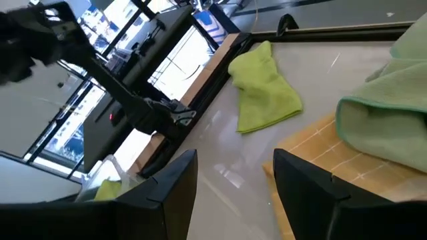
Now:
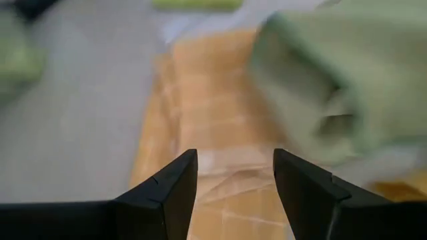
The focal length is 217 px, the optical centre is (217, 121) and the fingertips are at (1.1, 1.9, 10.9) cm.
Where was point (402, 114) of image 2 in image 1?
out of view
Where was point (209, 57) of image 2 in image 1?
[303, 146]
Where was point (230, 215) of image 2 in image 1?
out of view
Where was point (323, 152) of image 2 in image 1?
out of view
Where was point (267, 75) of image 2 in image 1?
[361, 135]
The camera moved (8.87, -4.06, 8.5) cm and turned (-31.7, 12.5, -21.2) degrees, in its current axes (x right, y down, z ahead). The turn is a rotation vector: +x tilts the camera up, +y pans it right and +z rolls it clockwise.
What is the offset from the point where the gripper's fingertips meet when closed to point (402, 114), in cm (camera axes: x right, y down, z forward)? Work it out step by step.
Match in image 1: out of view, so can't triangulate
Depth by eye ≈ 18.1 cm
Right of the camera ≈ 15.6 cm
Down from the camera ≈ -0.6 cm
Offset = (right, down, depth) - fingertips = (15.6, -0.6, 18.1) - (1.1, 1.9, 10.9) = (14.5, -2.5, 7.2) cm
Between the fingers? no
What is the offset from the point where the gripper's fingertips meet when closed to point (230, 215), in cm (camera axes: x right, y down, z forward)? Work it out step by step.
Match in image 1: out of view, so can't triangulate
Depth by eye ≈ 22.1 cm
Right of the camera = (x - centre x) * depth / focal length = (230 - 217) * 22.1 / 217 = 1.3 cm
Down from the camera = (y - centre y) * depth / focal length = (215 - 121) * 22.1 / 217 = 9.6 cm
Offset = (right, down, depth) - fingertips = (1.3, 9.6, 22.1) - (1.1, 1.9, 10.9) = (0.2, 7.7, 11.2) cm
Between the fingers? no
